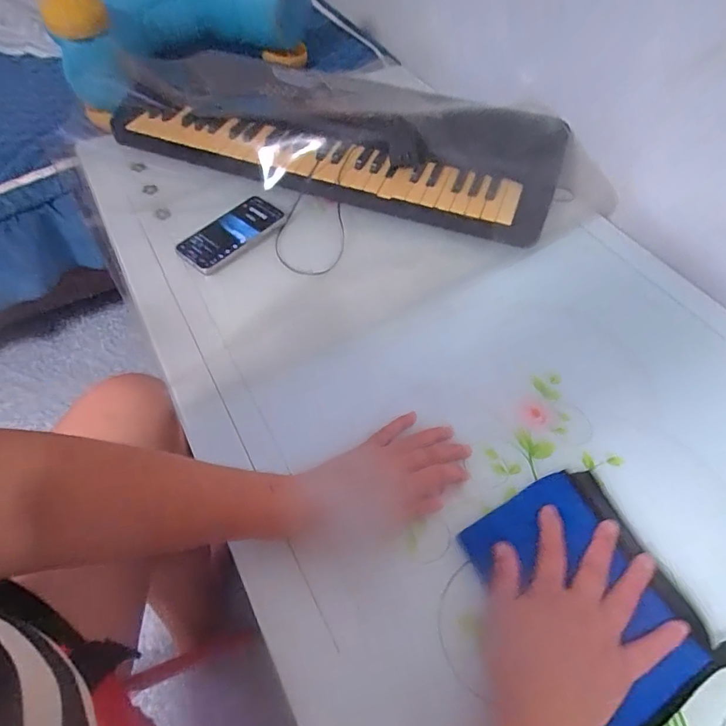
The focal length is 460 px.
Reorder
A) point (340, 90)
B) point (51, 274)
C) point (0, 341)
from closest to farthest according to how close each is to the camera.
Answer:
point (340, 90), point (51, 274), point (0, 341)

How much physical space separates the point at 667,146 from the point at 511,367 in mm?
694

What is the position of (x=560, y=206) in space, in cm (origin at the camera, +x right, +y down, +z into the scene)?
(31.2, -24.8, 72.9)

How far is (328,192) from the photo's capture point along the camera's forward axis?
734mm

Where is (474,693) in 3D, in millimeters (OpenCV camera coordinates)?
(89, 264, 368)

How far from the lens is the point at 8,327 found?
1.142 m

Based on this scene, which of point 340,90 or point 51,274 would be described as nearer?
point 340,90

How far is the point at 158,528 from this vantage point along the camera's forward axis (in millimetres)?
364

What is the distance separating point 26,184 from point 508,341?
89.0 centimetres

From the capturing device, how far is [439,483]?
464 millimetres

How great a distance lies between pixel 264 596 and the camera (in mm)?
405

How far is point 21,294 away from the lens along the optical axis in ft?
3.202

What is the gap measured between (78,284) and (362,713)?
3.751ft

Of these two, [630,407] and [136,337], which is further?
[136,337]

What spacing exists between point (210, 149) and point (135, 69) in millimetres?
216

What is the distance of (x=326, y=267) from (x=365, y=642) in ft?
1.542

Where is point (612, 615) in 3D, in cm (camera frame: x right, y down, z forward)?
(21.2, 21.4, 39.0)

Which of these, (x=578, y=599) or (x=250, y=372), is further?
(x=250, y=372)

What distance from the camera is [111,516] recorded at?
0.343 m

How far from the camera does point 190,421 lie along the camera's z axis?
53.2 cm

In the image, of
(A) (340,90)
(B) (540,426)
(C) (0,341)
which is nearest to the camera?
(B) (540,426)

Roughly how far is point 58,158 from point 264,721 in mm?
1001

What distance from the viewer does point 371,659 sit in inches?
15.45
